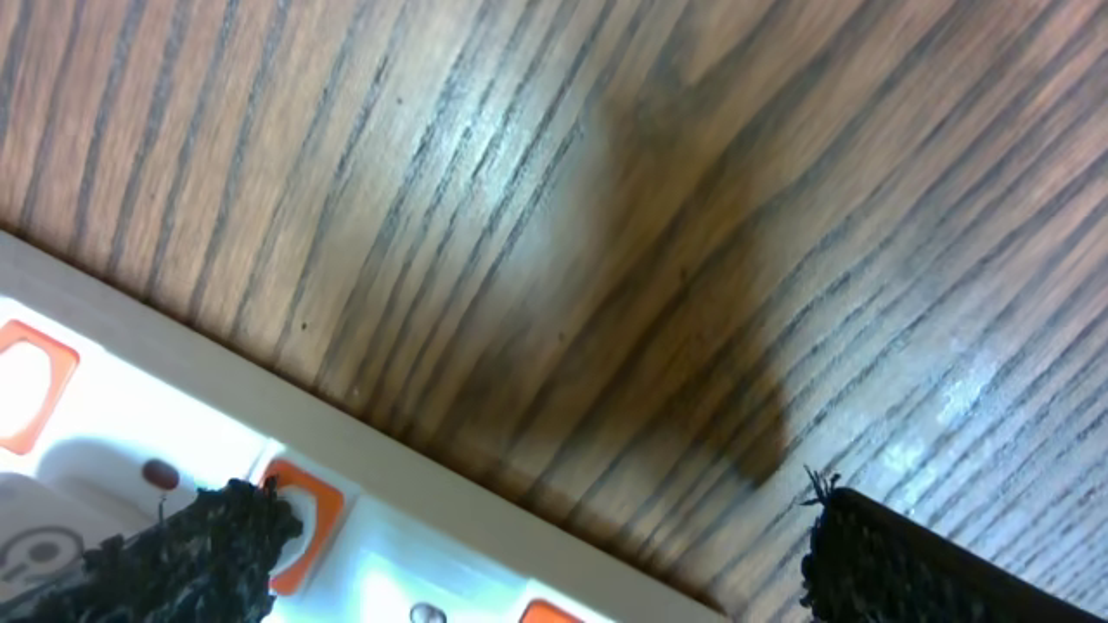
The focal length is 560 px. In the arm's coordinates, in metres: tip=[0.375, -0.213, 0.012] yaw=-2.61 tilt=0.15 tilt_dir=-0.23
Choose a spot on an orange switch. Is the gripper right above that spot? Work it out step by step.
Orange switch: at (59, 355)
Spot straight below the gripper: (560, 446)
Gap right in the picture ≈ -0.090 m
Gap up in the picture ≈ 0.023 m
Picture right, in the arm's axes = (cos(yaw), sin(yaw)) = (cos(-2.61), sin(-2.61)) = (-0.862, -0.507)
Picture up, in the arm's axes = (-sin(yaw), cos(yaw)) = (0.507, -0.862)
Move = gap right · picture right + gap up · picture up = -0.090 · (-0.862, -0.507) + 0.023 · (0.507, -0.862) = (0.089, 0.026) m
New position = tip + move = (0.375, -0.213) + (0.089, 0.026) = (0.464, -0.187) m
Distance to move = √(0.089² + 0.026²) = 0.093 m
Lined up (within 0.02 m)? 0.093 ≥ 0.02, so no
